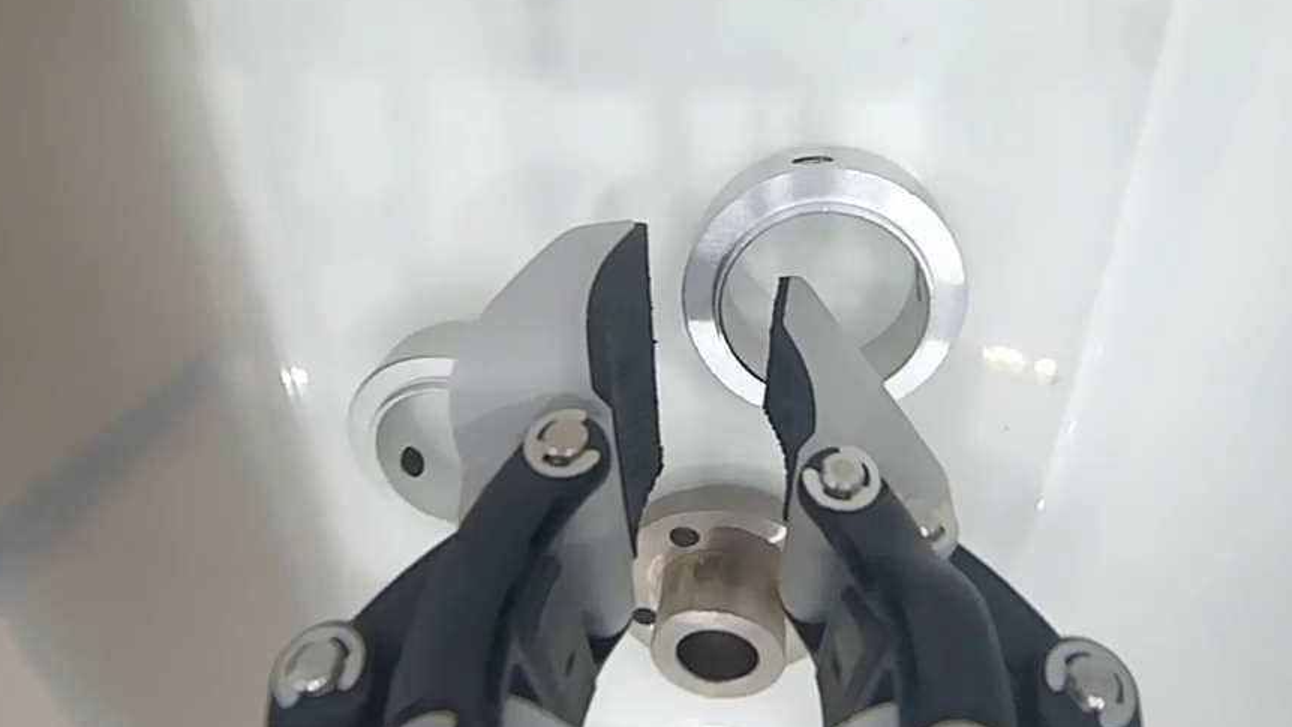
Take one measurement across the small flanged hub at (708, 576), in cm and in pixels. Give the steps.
Real size ≈ 4.8 cm
Opposite edges: (696, 485), (726, 698)
Size in the image = sqrt((726 - 696)^2 + (698 - 485)^2) = 215 px
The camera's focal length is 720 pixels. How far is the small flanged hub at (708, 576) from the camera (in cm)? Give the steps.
Distance from the camera = focal length * real size / size in the image = 720 * 4.8 / 215 = 16.1 cm
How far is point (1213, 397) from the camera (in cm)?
14.1
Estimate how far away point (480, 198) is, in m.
0.140
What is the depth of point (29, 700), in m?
0.108
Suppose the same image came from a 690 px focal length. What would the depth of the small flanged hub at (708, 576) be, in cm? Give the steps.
Distance from the camera = focal length * real size / size in the image = 690 * 4.8 / 215 = 15.4 cm
